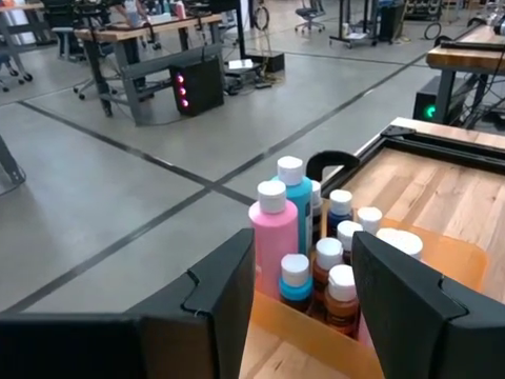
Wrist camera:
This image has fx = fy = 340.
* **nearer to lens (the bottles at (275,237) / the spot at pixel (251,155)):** bottles at (275,237)
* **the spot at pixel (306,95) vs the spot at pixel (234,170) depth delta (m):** 1.14
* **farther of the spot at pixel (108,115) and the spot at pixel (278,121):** spot at pixel (108,115)
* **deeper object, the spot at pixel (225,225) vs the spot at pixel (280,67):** spot at pixel (280,67)
